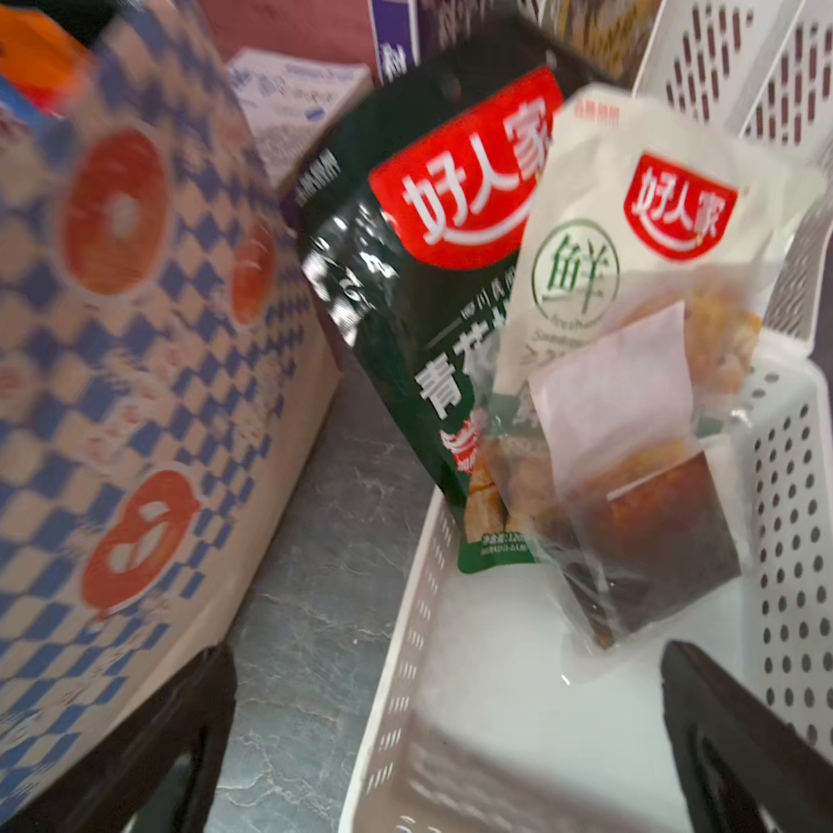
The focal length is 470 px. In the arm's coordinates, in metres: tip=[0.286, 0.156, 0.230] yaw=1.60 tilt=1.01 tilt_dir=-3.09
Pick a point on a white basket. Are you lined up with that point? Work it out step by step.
White basket: pixel (511, 750)
Going straight down, the gripper lands at: (457, 699)
Offset right in the picture ≈ 0.031 m
Offset up in the picture ≈ -0.023 m
Picture right, in the arm's axes = (cos(yaw), sin(yaw)) = (cos(1.60), sin(1.60)) = (-0.029, 1.000)
Picture up, in the arm's axes = (-sin(yaw), cos(yaw)) = (-1.000, -0.029)
Move = offset right × picture right + offset up × picture up = 0.031 × (-0.029, 1.000) + (-0.023) × (-1.000, -0.029) = (0.022, 0.032) m
Target = tip + move = (0.286, 0.156) + (0.022, 0.032) = (0.308, 0.188) m
Length of the move = √(0.022² + 0.032²) = 0.039 m
Lined up (within 0.02 m)? 0.039 ≥ 0.02, so no
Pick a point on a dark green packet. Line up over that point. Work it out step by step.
Dark green packet: pixel (418, 178)
Going straight down, the gripper lands at: (457, 699)
Offset right in the picture ≈ -0.012 m
Offset up in the picture ≈ 0.174 m
Picture right, in the arm's axes = (cos(yaw), sin(yaw)) = (cos(1.60), sin(1.60)) = (-0.029, 1.000)
Picture up, in the arm's axes = (-sin(yaw), cos(yaw)) = (-1.000, -0.029)
Move = offset right × picture right + offset up × picture up = -0.012 × (-0.029, 1.000) + 0.174 × (-1.000, -0.029) = (-0.174, -0.017) m
Target = tip + move = (0.286, 0.156) + (-0.174, -0.017) = (0.112, 0.139) m
Length of the move = √((-0.174)² + (-0.017)²) = 0.175 m
Lined up before the move (within 0.02 m)? 0.175 ≥ 0.02, so no
